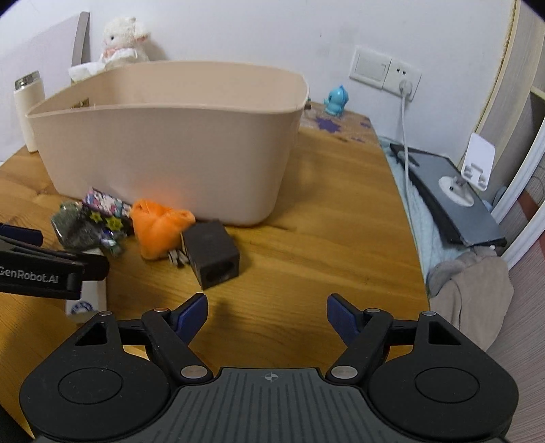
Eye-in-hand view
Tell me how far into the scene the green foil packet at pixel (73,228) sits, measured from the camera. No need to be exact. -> Approx. 18 cm.
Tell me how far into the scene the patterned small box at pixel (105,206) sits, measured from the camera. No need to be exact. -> Approx. 19 cm.
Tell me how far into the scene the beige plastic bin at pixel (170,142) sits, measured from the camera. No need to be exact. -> Approx. 16 cm.
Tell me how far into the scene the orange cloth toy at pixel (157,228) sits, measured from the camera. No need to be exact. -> Approx. 19 cm.
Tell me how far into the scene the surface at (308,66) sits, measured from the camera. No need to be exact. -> Approx. 51 cm.
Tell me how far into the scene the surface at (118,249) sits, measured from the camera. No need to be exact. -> Approx. 20 cm.
